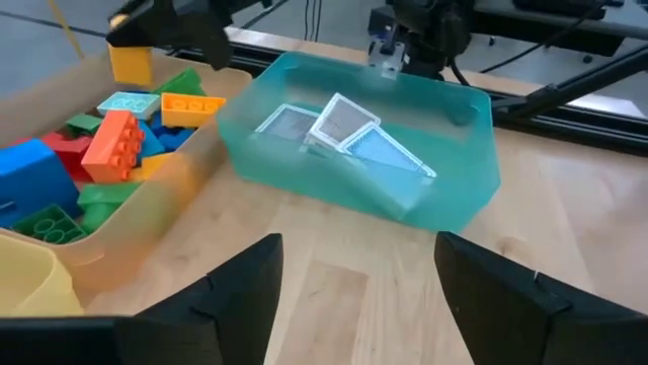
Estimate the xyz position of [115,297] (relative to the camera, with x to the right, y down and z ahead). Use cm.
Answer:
(-15.1, 8.0, 23.2)

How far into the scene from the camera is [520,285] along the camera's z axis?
6.8 centimetres

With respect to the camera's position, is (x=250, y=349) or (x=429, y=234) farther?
(x=429, y=234)

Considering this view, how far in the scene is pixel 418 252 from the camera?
28.0cm

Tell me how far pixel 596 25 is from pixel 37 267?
33.96 inches

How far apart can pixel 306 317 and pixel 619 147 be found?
0.449 meters

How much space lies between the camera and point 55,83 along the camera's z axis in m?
0.334

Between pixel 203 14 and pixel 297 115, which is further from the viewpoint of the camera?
pixel 297 115

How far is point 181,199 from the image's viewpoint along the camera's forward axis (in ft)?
0.929

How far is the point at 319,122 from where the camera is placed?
0.347 meters

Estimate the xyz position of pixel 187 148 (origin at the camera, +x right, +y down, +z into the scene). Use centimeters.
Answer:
(-11.3, -3.0, 26.6)

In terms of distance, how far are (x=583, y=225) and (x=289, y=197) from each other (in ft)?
0.947

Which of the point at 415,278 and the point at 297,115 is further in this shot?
the point at 297,115

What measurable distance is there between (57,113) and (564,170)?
564mm

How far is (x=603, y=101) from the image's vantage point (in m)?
0.502

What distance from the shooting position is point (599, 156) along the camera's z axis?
0.406 meters

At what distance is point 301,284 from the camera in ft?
0.824
